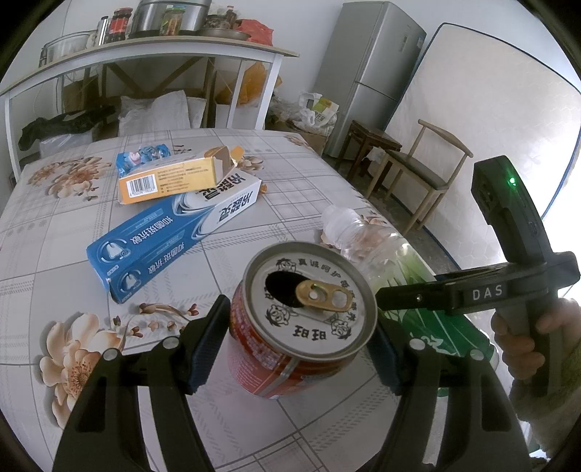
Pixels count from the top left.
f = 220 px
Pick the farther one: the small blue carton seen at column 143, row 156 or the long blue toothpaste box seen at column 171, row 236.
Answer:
The small blue carton
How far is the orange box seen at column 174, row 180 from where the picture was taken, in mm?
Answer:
About 188 mm
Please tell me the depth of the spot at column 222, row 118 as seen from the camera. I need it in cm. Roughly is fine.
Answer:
About 129 cm
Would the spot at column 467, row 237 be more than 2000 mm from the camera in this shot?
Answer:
No
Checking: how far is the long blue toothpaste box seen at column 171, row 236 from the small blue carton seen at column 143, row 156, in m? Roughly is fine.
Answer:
About 0.19 m
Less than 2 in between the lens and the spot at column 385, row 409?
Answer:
No
